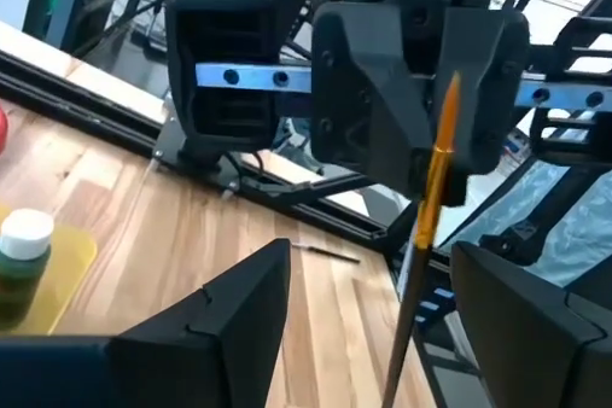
Q: my fingertips and the thin dark-handled paintbrush: how far apart? No need to be exact.
A: 2 centimetres.
Q: How far past the fingertips, in the pointing direction, is the green bottle?
A. 27 centimetres B. 13 centimetres
A: B.
Q: In order to align with the green bottle, should the arm translate left or right?
A. left B. right
A: A.
